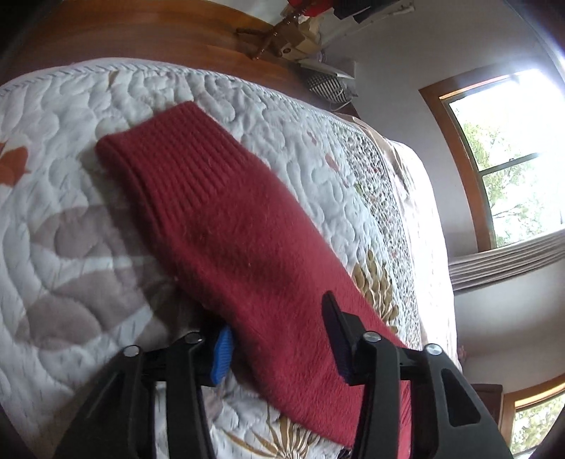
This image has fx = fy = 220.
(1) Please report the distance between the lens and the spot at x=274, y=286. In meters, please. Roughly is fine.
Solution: 0.12 meters from the camera.
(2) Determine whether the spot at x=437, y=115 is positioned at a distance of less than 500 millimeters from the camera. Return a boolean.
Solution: False
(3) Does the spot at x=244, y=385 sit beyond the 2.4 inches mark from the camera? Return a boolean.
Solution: True
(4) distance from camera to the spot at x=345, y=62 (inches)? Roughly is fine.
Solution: Close to 56 inches.
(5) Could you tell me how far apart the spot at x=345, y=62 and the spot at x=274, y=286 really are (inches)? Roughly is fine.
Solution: Close to 85 inches.
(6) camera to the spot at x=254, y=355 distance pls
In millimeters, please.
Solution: About 99 millimeters.
